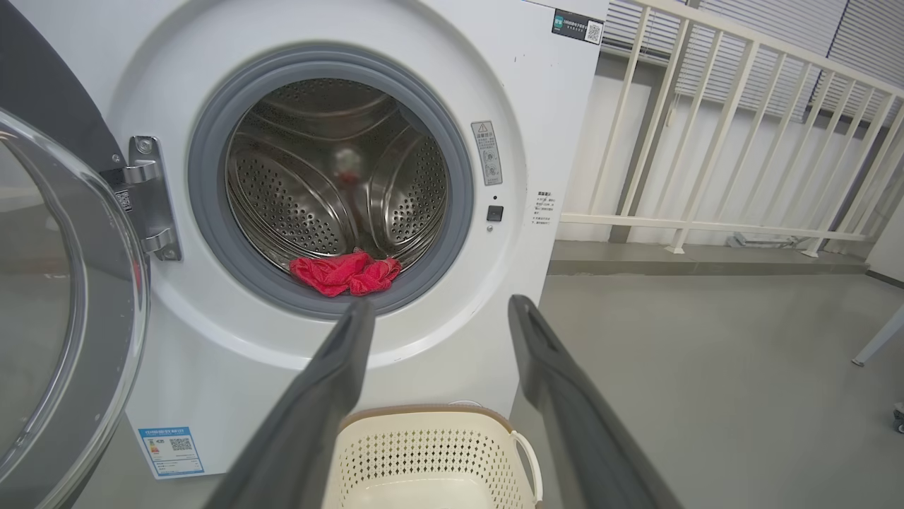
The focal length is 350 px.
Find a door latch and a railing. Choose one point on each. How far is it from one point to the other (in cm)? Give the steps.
Door latch: at (139, 184), depth ≈ 34.5 cm
Railing: at (811, 172), depth ≈ 178.3 cm
Offset in the image plane ≈ 231.9 cm
Depth offset = 178.3 - 34.5 = 143.8 cm
Straight-line distance = √(offset in the image plane² + depth offset²) = √(231.9² + 143.8²) = 272.9 cm
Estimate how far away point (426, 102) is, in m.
0.40
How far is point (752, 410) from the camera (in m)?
0.86
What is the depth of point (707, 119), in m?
1.57
